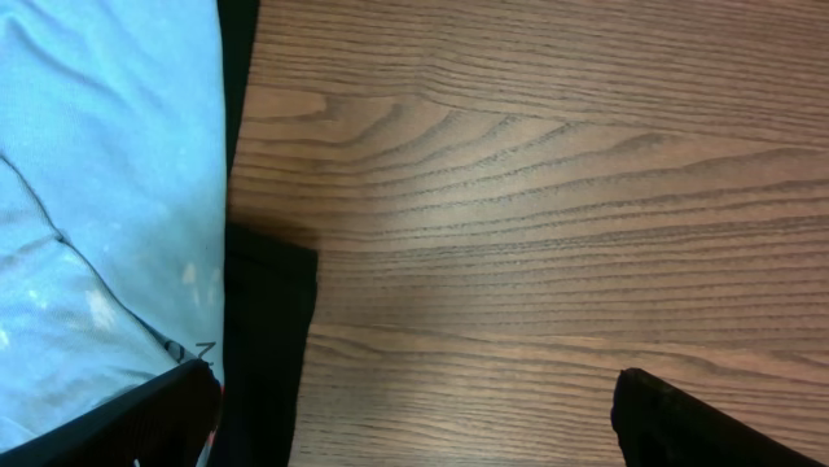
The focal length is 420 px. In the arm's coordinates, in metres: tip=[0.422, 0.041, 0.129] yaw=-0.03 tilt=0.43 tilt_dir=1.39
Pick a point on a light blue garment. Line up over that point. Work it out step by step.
Light blue garment: pixel (113, 174)
Where the gripper would land: (397, 287)
Offset right in the picture ≈ -0.139 m
Offset up in the picture ≈ 0.058 m
Picture right, in the arm's axes = (cos(yaw), sin(yaw)) = (cos(-0.03), sin(-0.03)) = (1.000, -0.030)
Picture up, in the arm's axes = (-sin(yaw), cos(yaw)) = (0.030, 1.000)
Move = offset right × picture right + offset up × picture up = -0.139 × (1.000, -0.030) + 0.058 × (0.030, 1.000) = (-0.137, 0.062) m
Target = tip + move = (0.422, 0.041) + (-0.137, 0.062) = (0.285, 0.103) m
Distance to move = √((-0.137)² + 0.062²) = 0.150 m
Lined up before the move (within 0.02 m)? 0.150 ≥ 0.02, so no
